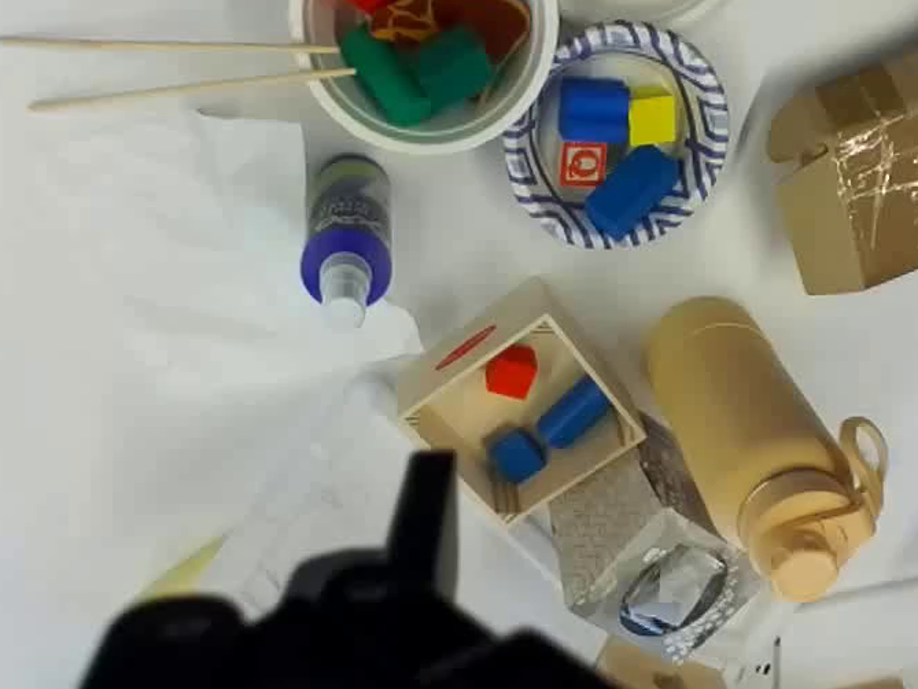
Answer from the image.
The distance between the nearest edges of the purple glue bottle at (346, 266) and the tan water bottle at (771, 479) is 21.8 cm.
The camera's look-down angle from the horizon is 62°.
